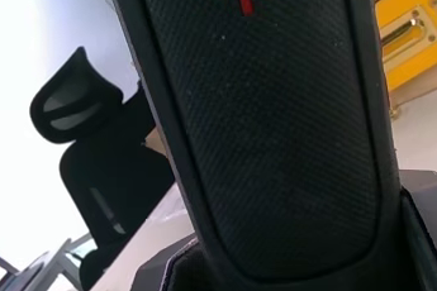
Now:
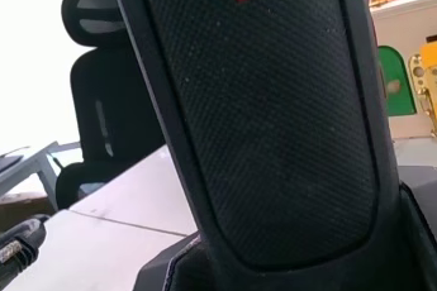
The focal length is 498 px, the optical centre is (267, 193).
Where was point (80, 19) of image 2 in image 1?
[51, 121]
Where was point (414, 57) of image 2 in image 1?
hidden
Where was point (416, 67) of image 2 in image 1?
hidden
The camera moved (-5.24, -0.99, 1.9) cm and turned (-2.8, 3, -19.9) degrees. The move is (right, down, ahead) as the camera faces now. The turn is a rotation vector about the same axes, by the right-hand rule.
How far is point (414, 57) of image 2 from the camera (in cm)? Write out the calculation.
Match in image 1: hidden, so can't triangulate
Depth by eye ≈ 44.0 cm
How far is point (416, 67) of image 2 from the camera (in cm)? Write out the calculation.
Match in image 1: hidden, so can't triangulate
Depth by eye ≈ 44.0 cm
